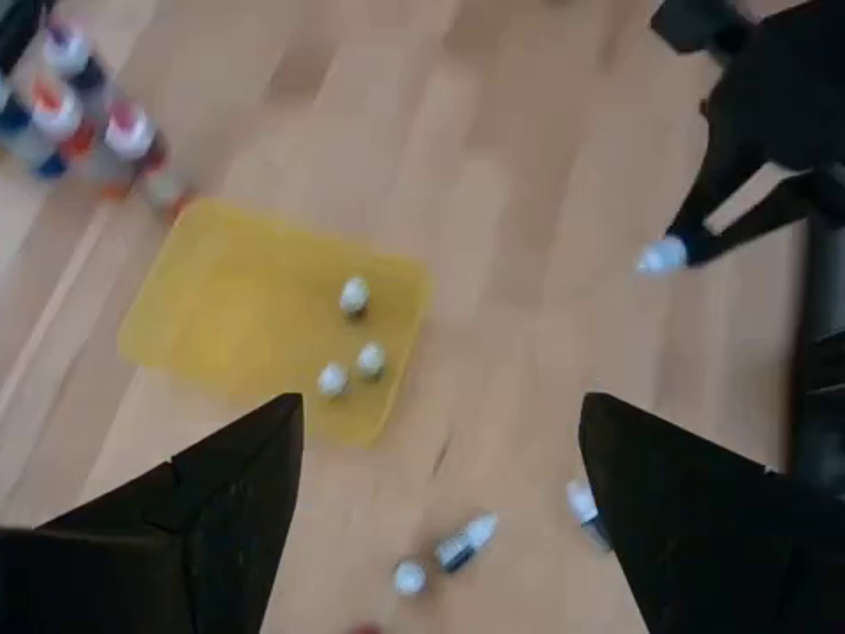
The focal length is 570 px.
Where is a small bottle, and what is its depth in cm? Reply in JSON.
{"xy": [458, 548], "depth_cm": 37.3}
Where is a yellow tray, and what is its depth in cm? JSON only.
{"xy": [235, 323], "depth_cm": 44.9}
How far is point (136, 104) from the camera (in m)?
0.52
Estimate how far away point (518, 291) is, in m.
0.45
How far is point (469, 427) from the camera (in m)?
0.42
